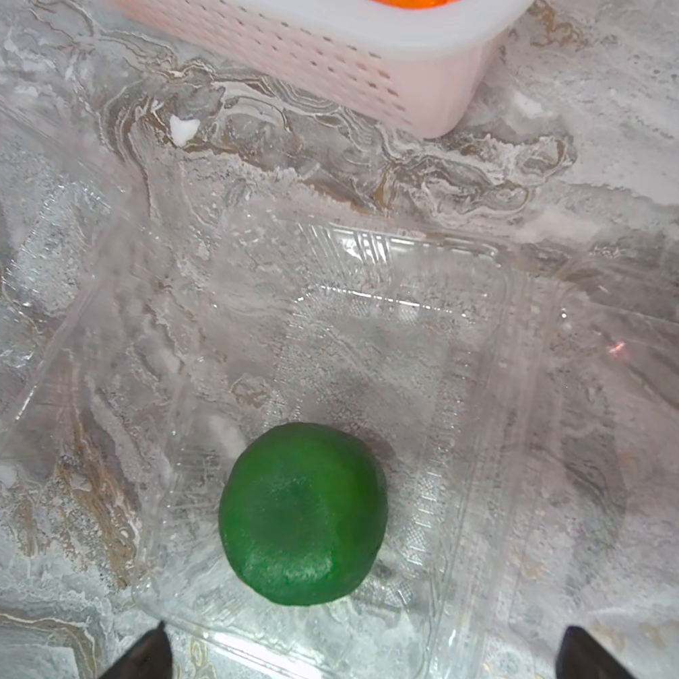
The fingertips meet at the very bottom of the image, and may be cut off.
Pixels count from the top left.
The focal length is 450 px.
How far apart are the fingertips and the white basket seen at (345, 35) (mm)? -> 164
How far must the jaws travel forward to reach the level of the green fruit seen at (305, 498) (mm)? -> 77
left or right to line up w/ the green fruit seen at (305, 498)? -> left
